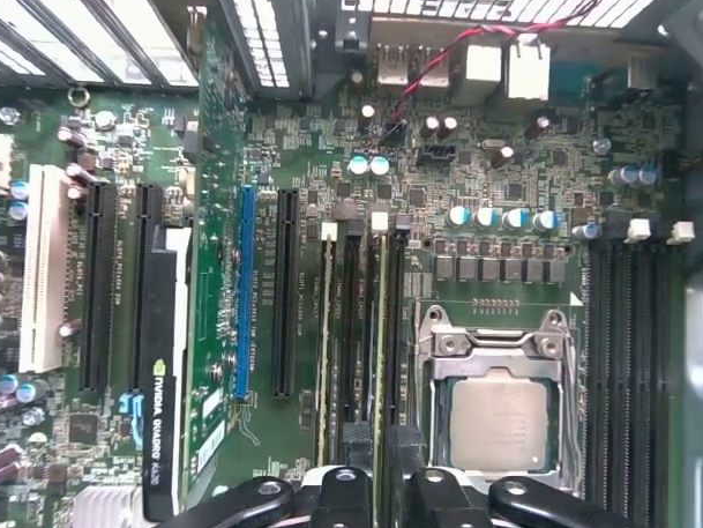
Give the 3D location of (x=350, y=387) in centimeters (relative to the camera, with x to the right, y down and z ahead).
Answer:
(0.0, 5.5, 20.3)

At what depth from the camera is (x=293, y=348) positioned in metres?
0.203

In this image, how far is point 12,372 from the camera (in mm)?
194

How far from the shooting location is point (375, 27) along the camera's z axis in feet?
0.598

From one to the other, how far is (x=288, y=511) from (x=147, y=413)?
0.062 metres

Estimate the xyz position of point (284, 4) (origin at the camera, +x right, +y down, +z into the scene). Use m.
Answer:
(-0.020, -0.079, 0.139)

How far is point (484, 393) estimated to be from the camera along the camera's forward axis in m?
0.201

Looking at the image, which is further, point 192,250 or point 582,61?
point 582,61

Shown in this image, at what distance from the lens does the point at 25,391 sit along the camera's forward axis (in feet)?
0.628

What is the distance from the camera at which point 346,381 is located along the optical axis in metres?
0.203

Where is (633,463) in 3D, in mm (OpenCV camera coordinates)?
(130, 92, 207)

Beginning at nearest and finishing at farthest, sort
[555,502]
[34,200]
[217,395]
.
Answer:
[555,502] → [217,395] → [34,200]

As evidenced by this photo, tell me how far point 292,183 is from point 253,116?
0.118 feet

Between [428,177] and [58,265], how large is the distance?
16.8 centimetres

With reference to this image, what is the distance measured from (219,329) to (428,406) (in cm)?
10.0

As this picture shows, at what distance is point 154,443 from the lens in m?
0.134

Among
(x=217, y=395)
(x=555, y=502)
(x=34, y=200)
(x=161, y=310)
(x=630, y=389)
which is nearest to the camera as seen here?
(x=555, y=502)

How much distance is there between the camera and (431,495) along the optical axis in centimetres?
9.9

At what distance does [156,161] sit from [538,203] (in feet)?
0.581

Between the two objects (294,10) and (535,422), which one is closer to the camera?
(294,10)

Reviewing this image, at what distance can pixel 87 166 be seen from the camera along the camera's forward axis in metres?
0.202

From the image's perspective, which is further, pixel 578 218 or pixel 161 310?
pixel 578 218

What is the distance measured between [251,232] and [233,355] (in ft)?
0.177
